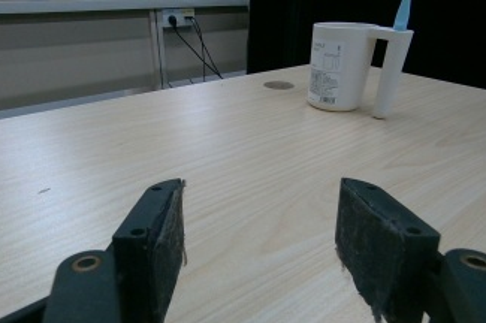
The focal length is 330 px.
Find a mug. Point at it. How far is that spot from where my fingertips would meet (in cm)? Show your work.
Where the fingertips would meet: at (264, 201), depth ≈ 11.4 cm
Mug: at (343, 66), depth ≈ 37.5 cm
Ahead = object depth − fingertip depth = 37.5 − 11.4 = 26.1 cm
Right of the fingertips ≈ 11.4 cm
Down from the fingertips ≈ -13.9 cm
Total distance = √(ahead² + right² + down²) = √(26.1² + 11.4² + (-13.9)²) = 31.7 cm
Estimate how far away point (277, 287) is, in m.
0.174
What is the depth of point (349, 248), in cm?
9.6
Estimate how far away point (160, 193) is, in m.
0.091
